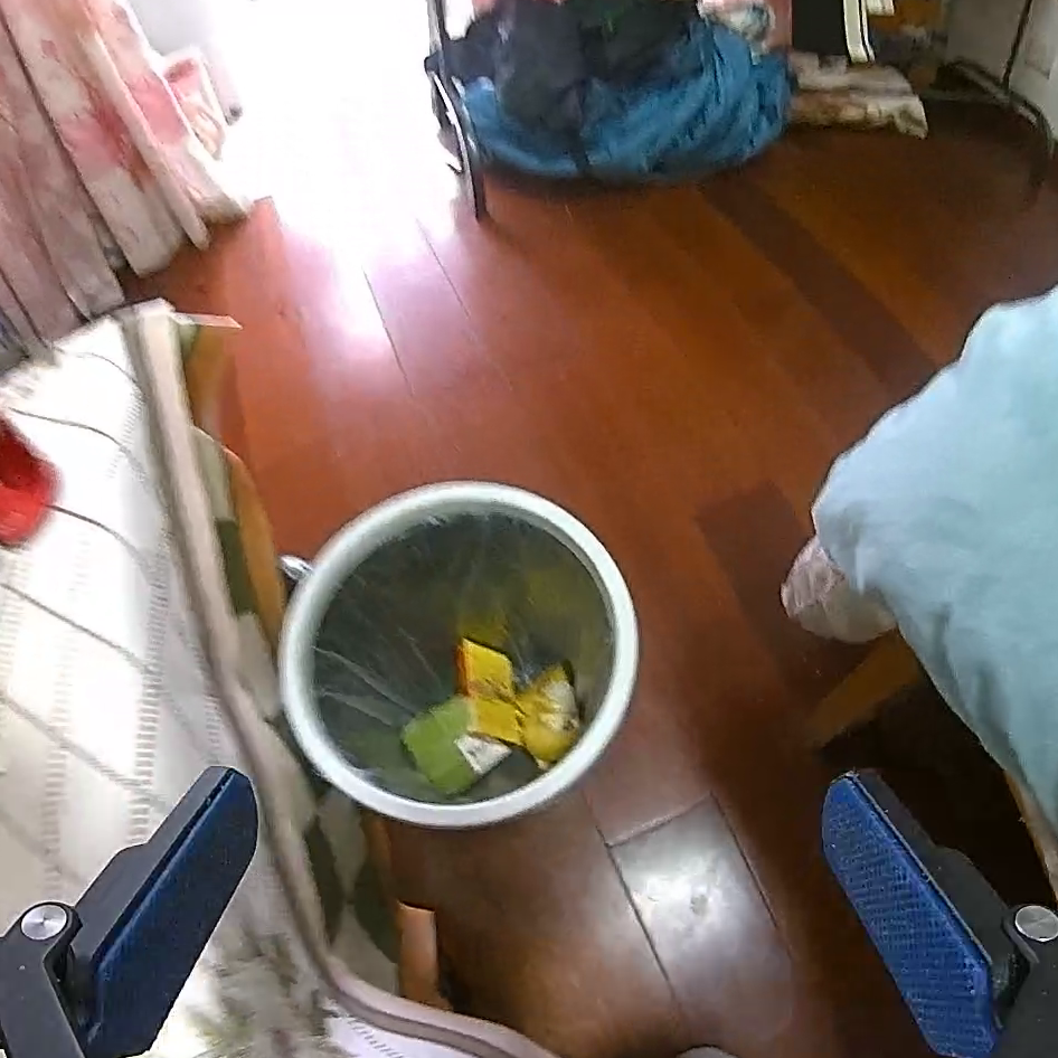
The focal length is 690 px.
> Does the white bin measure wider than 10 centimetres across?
yep
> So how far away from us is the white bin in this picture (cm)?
47.3 centimetres
